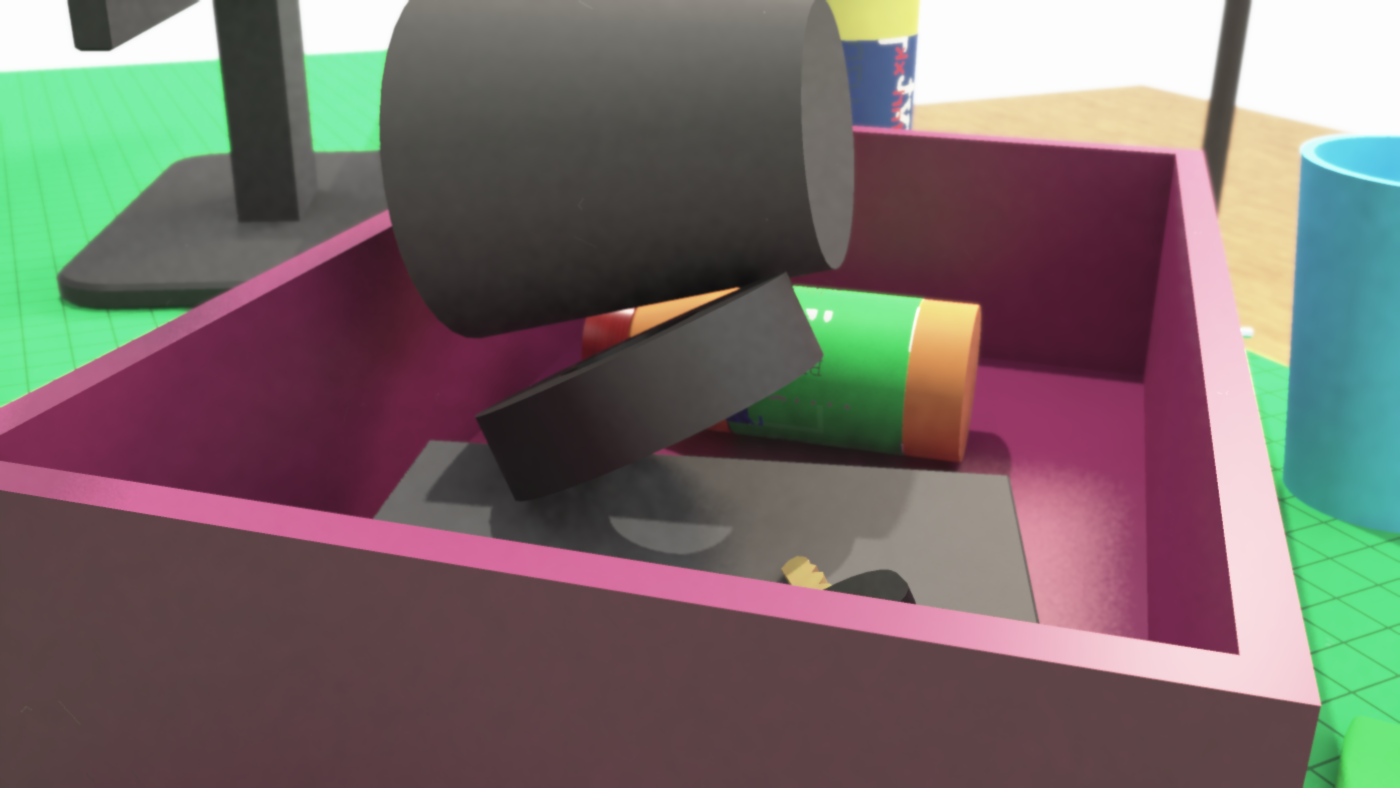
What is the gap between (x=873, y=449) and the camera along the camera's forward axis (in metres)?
0.38

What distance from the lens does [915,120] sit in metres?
5.51

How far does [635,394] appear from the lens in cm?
25.4

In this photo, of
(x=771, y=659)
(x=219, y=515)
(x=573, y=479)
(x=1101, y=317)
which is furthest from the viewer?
(x=1101, y=317)

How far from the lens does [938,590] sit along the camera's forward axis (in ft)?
0.86

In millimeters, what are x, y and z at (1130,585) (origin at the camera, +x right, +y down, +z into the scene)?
(100, 44, 320)

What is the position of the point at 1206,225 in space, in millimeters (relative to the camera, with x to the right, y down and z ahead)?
(125, -42, 340)

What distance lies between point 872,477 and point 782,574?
49mm

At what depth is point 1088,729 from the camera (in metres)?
0.16

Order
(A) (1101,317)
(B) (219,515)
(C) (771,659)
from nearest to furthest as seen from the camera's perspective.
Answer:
1. (C) (771,659)
2. (B) (219,515)
3. (A) (1101,317)

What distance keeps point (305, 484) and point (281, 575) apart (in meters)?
0.12

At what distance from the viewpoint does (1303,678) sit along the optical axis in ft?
0.52

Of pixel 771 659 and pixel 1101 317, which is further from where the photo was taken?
pixel 1101 317

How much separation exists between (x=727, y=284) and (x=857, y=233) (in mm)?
155

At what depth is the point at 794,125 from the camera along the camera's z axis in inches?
10.91

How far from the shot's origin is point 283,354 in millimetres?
292

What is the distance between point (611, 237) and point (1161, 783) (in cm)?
16.8

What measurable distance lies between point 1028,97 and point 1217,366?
6.05 m

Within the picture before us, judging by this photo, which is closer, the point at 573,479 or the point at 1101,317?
the point at 573,479

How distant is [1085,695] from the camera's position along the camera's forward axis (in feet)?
0.53

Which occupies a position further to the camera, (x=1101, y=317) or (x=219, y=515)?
(x=1101, y=317)

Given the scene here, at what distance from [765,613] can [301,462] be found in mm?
165

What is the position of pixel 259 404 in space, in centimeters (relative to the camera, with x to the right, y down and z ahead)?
(-9.1, 0.2, 28.6)
